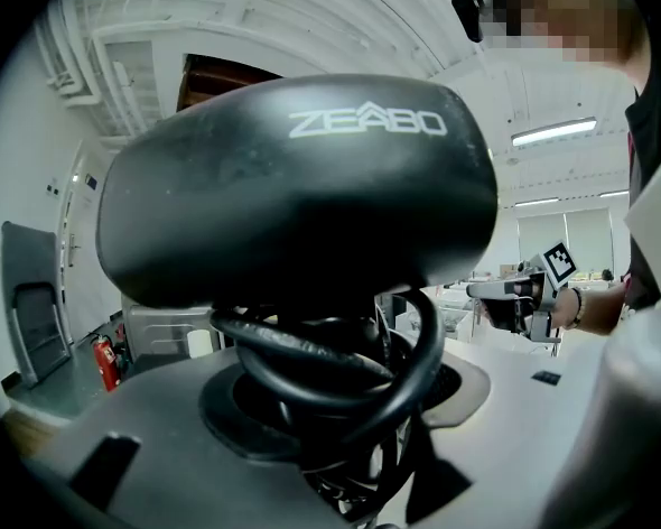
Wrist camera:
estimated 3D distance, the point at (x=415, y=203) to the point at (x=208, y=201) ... 95 mm
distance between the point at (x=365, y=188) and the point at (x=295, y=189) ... 30 mm
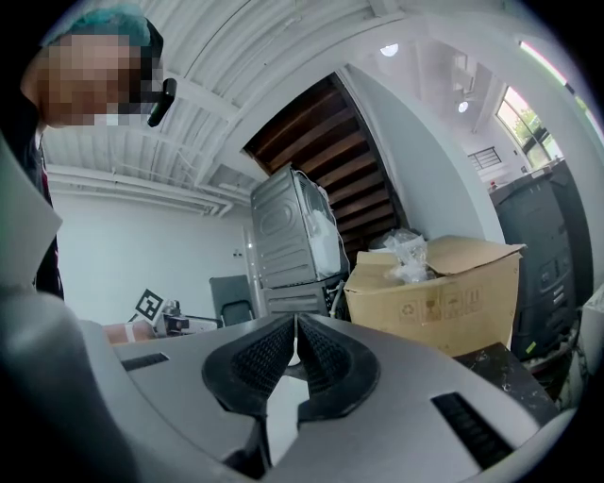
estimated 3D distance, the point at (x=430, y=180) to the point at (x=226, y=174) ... 2469 mm
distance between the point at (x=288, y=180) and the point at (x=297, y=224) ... 344 mm
